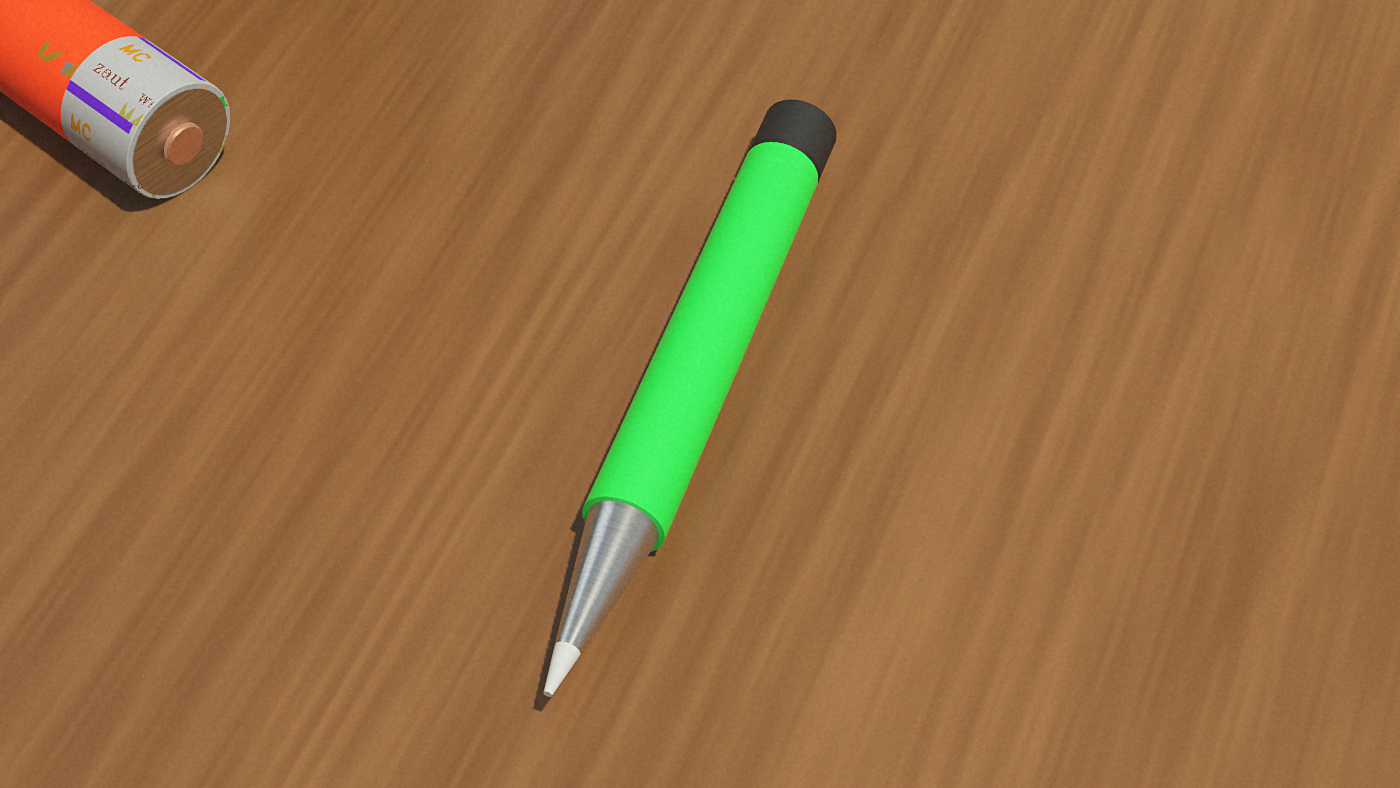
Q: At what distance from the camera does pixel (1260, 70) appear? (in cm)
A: 36.8 centimeters
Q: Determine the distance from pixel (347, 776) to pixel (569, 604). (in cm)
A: 3.7 centimeters
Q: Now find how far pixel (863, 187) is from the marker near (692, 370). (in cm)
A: 5.8 centimeters
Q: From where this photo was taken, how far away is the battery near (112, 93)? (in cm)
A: 33.3 centimeters
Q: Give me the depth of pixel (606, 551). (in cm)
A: 29.1 centimeters
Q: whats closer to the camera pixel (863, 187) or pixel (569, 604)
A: Pixel (569, 604)
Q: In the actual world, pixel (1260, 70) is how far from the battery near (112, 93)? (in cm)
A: 19.3 centimeters
